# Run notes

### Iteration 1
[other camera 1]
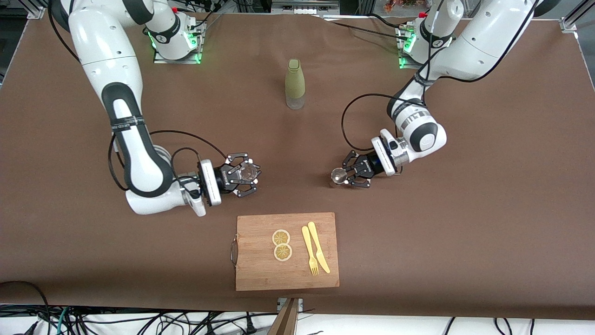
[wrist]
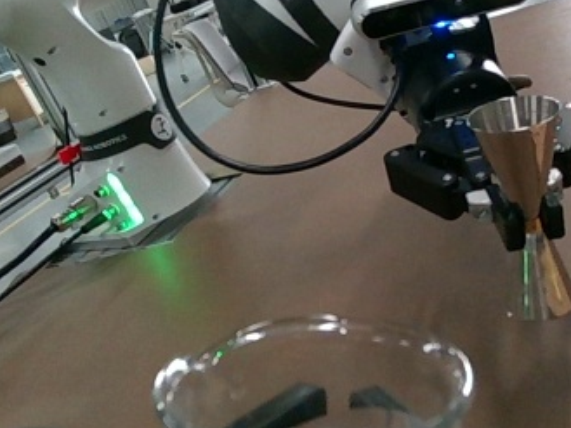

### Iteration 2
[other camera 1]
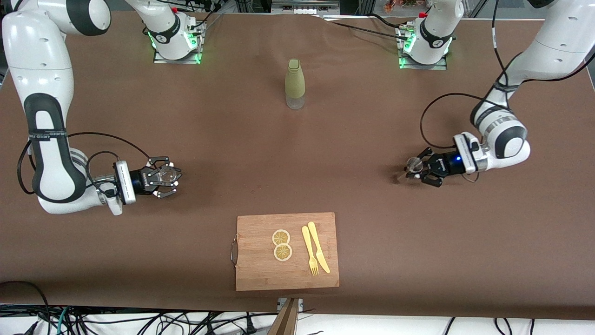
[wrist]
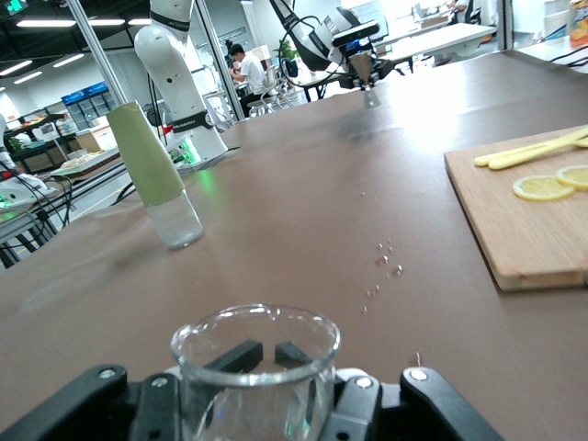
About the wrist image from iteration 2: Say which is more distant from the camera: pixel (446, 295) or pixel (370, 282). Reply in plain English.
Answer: Checking pixel (446, 295) against pixel (370, 282), the farther from the camera turns out to be pixel (370, 282).
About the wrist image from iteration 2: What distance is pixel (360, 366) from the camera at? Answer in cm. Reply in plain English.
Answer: The z-distance from the camera to pixel (360, 366) is 28 cm.
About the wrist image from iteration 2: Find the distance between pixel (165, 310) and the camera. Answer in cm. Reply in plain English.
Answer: The z-distance from the camera to pixel (165, 310) is 44 cm.
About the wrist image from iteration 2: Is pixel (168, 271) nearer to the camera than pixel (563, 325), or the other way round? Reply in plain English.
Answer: Pixel (563, 325) and pixel (168, 271) differ in depth, and the closer of them is pixel (563, 325).
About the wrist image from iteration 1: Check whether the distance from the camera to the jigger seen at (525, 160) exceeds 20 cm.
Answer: yes
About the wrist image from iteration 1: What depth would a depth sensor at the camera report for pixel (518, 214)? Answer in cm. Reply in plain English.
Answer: In camera coordinates, pixel (518, 214) has a depth of 32 cm.
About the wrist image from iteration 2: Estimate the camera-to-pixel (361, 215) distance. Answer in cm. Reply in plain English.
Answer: Pixel (361, 215) is at a depth of 51 cm.
